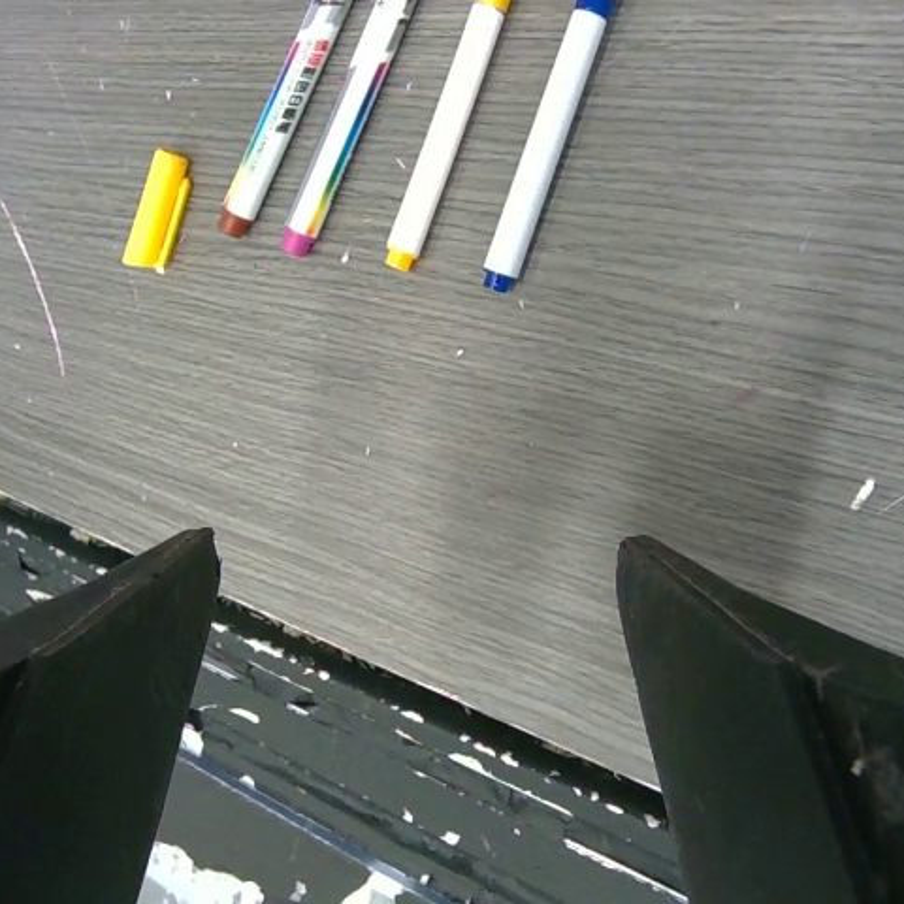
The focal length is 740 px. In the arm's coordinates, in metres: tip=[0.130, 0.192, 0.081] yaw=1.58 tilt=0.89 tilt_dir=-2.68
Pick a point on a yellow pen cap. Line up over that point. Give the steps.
Yellow pen cap: at (168, 187)
Spot straight below the gripper: (538, 499)
Gap right in the picture: about -0.130 m
Gap up in the picture: about 0.101 m
Picture right, in the arm's axes = (cos(yaw), sin(yaw)) = (cos(1.58), sin(1.58)) = (-0.009, 1.000)
Picture up, in the arm's axes = (-sin(yaw), cos(yaw)) = (-1.000, -0.009)
Move = gap right * picture right + gap up * picture up = -0.130 * (-0.009, 1.000) + 0.101 * (-1.000, -0.009) = (-0.100, -0.131) m
Goal = tip + move = (0.130, 0.192) + (-0.100, -0.131) = (0.030, 0.061) m
Length of the move = sqrt((-0.100)^2 + (-0.131)^2) = 0.165 m
Lined up to begin with (within 0.02 m)? 0.165 >= 0.02, so no
